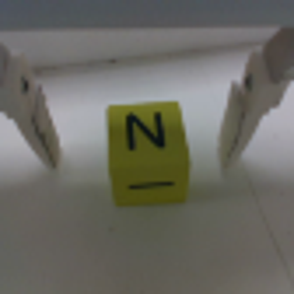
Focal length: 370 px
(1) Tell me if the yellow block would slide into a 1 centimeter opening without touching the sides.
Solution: no
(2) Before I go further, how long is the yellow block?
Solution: 4 centimeters
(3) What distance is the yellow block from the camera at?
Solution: 15 centimeters
